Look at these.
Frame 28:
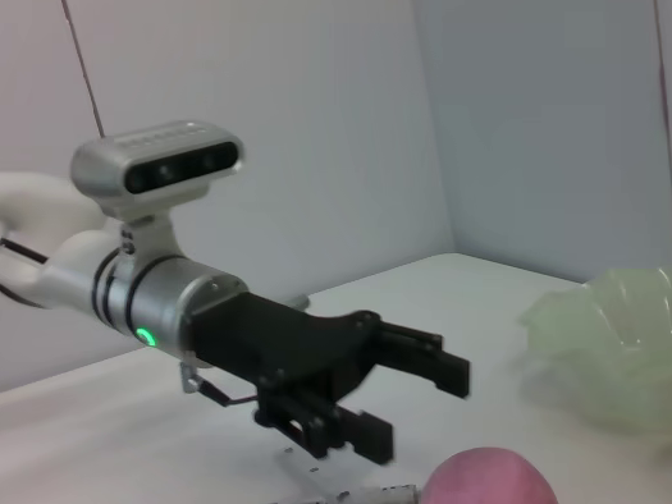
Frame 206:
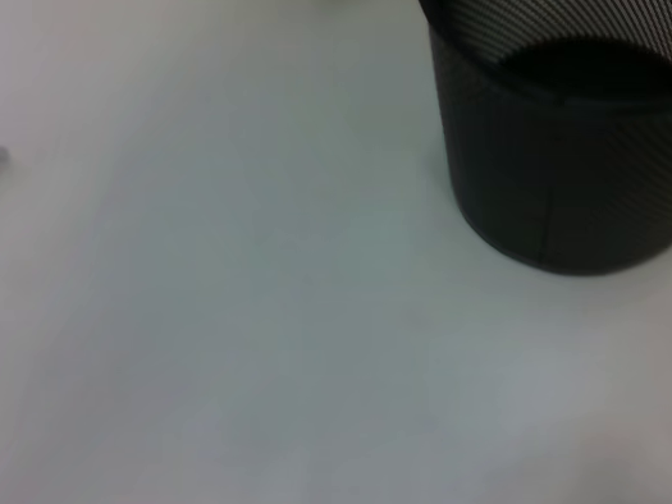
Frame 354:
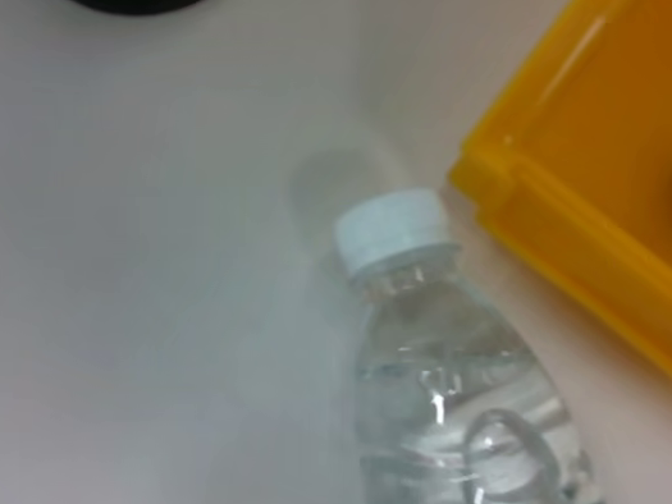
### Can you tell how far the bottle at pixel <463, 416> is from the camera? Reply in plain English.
Along the camera's viewing axis, the bottle at pixel <463, 416> is 19.7 cm out.

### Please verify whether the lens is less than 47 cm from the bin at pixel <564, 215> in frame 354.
Yes

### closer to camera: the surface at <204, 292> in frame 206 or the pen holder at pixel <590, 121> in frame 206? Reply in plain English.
Looking at the surface at <204, 292> in frame 206 and the pen holder at pixel <590, 121> in frame 206, what sits nearer the lens is the pen holder at pixel <590, 121> in frame 206.

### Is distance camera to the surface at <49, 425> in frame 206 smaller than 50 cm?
Yes

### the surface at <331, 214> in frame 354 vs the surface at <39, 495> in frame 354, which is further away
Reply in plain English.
Of the surface at <331, 214> in frame 354 and the surface at <39, 495> in frame 354, the one sitting further away is the surface at <331, 214> in frame 354.

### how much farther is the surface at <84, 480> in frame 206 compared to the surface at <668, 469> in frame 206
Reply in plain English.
From the viewpoint, the surface at <84, 480> in frame 206 is farther than the surface at <668, 469> in frame 206 by approximately 3.3 cm.

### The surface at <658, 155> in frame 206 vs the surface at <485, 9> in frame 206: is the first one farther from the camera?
No

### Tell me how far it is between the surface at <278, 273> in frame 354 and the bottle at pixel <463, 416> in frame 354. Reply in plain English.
As the crow flies, the surface at <278, 273> in frame 354 to the bottle at pixel <463, 416> in frame 354 is 7.7 cm.

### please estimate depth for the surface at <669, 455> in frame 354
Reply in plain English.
The distance from the camera to the surface at <669, 455> in frame 354 is 24.9 cm.

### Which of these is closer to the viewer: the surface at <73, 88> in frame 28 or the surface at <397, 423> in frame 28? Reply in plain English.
When the surface at <73, 88> in frame 28 and the surface at <397, 423> in frame 28 are compared by distance to the camera, the closer is the surface at <397, 423> in frame 28.

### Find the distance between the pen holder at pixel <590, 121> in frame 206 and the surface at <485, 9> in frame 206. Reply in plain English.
The estimated distance from the surface at <485, 9> in frame 206 to the pen holder at pixel <590, 121> in frame 206 is 9.2 cm.

